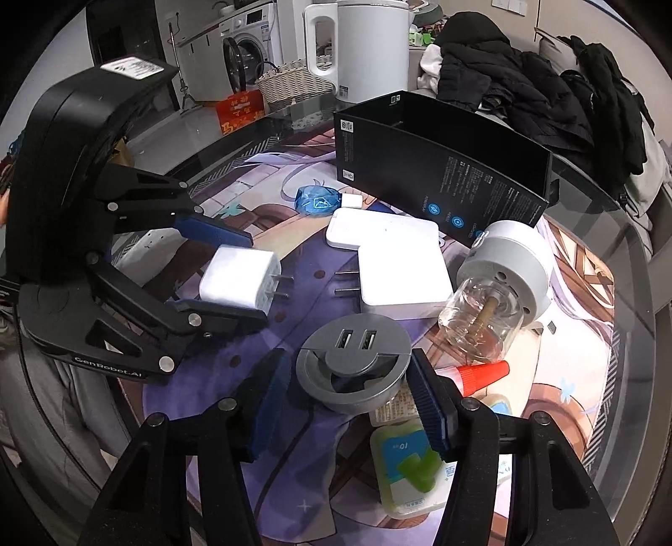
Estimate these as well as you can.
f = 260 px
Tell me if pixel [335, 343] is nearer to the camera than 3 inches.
Nope.
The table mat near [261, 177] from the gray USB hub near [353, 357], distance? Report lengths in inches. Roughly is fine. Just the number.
9
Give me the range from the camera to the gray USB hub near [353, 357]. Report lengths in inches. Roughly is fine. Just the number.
5
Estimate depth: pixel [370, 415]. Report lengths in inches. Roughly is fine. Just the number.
5
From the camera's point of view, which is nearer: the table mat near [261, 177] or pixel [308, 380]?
pixel [308, 380]
